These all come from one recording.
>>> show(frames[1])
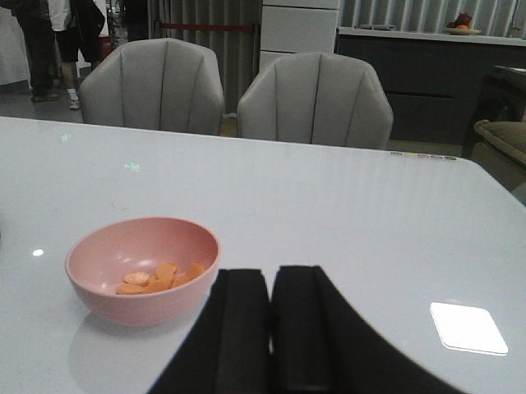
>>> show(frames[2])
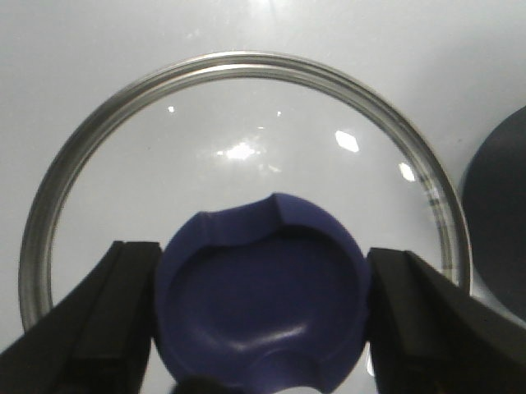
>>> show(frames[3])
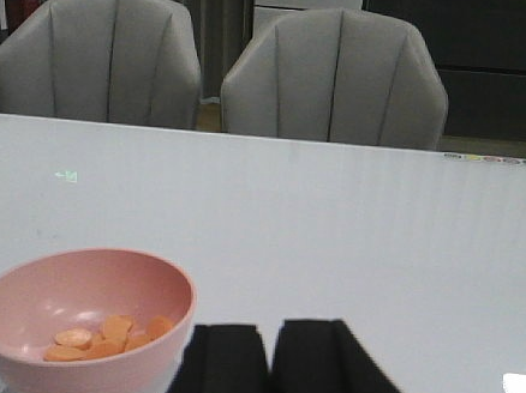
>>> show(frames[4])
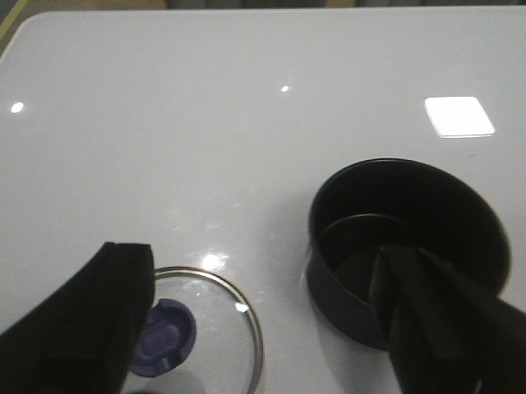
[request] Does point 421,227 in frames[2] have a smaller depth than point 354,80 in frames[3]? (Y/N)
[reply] Y
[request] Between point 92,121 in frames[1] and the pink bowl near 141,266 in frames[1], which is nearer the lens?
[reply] pink bowl near 141,266 in frames[1]
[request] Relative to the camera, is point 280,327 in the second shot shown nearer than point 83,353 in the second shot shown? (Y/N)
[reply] N
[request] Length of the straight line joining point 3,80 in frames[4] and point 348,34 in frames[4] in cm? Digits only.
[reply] 56.4
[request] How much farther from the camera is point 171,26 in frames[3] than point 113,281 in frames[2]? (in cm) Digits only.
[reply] 125.6
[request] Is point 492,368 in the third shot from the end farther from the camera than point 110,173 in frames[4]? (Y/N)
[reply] N
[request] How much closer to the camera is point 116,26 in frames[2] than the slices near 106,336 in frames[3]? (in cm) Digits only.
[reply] 13.0
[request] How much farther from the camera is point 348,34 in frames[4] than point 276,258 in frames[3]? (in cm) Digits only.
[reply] 17.1
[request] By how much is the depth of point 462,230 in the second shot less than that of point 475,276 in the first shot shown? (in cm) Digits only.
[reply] 29.0
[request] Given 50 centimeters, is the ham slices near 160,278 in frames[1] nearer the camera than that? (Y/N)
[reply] Y
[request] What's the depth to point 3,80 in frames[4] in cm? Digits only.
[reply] 61.4
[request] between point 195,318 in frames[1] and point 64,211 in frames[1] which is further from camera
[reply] point 64,211 in frames[1]
